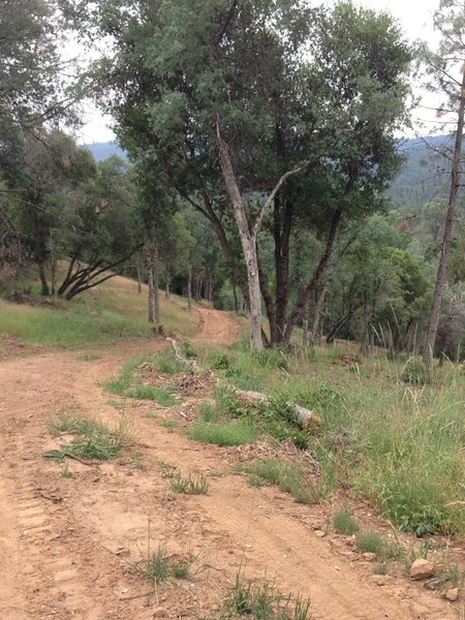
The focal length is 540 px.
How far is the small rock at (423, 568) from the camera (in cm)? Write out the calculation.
Edges: (409, 568), (434, 568)
Real span: about 16.0 cm
Span in the image = 434 - 409 = 25 px
Distance from the camera = focal length * real span / span in the image = 540 * 16.0 / 25 = 345.6 cm
